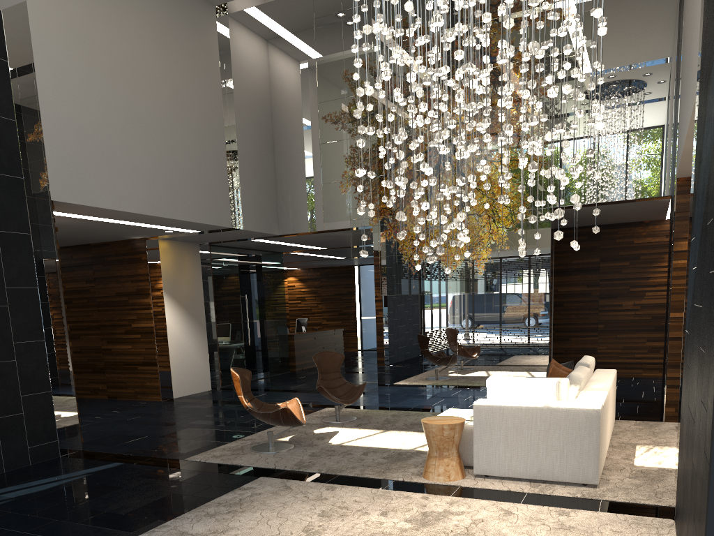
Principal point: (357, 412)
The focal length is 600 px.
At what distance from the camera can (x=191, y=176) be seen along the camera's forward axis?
8516mm

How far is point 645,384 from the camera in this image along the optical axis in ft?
33.9

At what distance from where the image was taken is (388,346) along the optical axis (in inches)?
397

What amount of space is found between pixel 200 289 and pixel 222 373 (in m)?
1.71

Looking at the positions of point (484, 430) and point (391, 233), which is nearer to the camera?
point (484, 430)

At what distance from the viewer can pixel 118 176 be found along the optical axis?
735cm

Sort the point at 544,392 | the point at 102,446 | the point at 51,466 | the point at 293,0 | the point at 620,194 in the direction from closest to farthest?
the point at 544,392 < the point at 51,466 < the point at 102,446 < the point at 620,194 < the point at 293,0

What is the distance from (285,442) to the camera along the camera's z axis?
23.0 feet

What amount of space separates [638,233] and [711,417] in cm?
988

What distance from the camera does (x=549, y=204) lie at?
339 inches

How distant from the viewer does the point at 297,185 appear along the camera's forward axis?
33.7 feet

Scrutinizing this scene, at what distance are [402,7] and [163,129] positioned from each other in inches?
143

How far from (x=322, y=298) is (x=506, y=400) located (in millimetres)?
15757

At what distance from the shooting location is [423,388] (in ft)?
32.6

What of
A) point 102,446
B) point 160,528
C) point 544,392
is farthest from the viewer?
point 102,446

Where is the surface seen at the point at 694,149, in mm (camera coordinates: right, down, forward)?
(2140, -1668, 3808)

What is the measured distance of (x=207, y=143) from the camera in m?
8.80

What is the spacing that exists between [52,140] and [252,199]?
3701 mm

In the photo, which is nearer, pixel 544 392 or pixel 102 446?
pixel 544 392

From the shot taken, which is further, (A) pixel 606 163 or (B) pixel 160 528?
(A) pixel 606 163

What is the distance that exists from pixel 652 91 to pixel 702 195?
6.06 meters

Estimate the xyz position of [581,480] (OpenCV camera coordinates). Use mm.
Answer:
(1835, 554, 4905)

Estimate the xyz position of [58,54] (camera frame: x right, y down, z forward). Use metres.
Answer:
(-3.25, -3.91, 6.56)
